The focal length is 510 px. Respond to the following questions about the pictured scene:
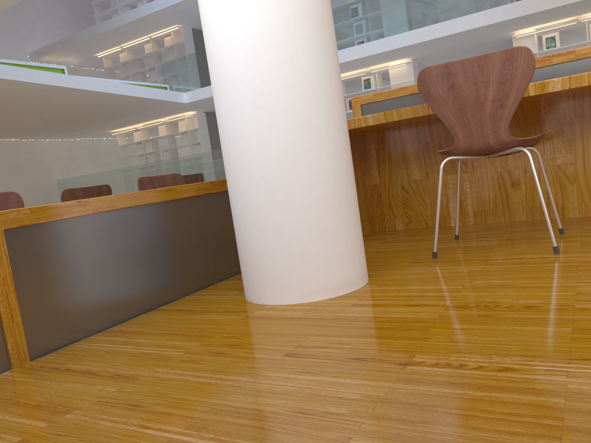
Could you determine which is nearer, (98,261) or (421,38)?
(98,261)

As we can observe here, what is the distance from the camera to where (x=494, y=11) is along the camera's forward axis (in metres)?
7.64

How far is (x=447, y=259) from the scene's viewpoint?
1876mm

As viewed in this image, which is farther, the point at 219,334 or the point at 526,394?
the point at 219,334

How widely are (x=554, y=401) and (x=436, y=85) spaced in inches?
50.9

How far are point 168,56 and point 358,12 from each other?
5.60m

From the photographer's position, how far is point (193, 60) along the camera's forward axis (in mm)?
10686

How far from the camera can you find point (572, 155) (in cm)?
233

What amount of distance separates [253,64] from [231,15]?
0.52ft

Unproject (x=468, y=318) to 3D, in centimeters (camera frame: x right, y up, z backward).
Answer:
(41, -23, -121)

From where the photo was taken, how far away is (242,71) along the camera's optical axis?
1513 millimetres

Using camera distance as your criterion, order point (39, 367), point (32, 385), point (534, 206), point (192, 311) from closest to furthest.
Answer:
point (32, 385) → point (39, 367) → point (192, 311) → point (534, 206)

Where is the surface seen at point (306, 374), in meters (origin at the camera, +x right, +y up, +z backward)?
(0.02, -0.30, -1.02)

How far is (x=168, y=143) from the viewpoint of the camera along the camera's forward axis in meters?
12.9

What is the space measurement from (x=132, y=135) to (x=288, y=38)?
14.9m

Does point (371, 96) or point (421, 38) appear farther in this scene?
point (421, 38)

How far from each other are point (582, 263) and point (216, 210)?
1.33 meters

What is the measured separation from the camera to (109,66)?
43.8 ft

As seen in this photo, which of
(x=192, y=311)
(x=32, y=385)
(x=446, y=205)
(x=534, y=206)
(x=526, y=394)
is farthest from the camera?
(x=446, y=205)

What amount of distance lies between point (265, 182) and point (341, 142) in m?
0.28

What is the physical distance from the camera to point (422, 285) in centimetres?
157

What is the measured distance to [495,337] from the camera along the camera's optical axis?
1062 millimetres

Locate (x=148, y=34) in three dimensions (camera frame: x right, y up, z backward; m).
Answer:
(-3.55, 4.51, -12.32)
